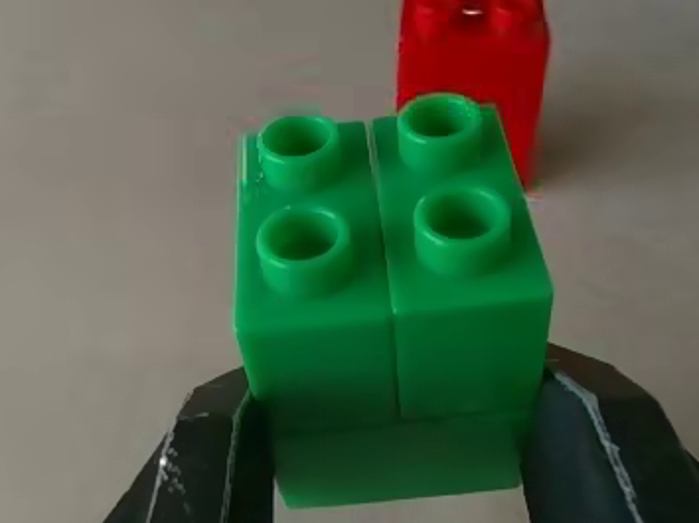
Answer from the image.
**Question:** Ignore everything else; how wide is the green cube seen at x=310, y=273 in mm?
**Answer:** 16 mm.

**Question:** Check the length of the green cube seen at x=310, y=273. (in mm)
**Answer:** 37 mm.

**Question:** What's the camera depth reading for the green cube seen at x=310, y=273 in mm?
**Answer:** 80 mm.

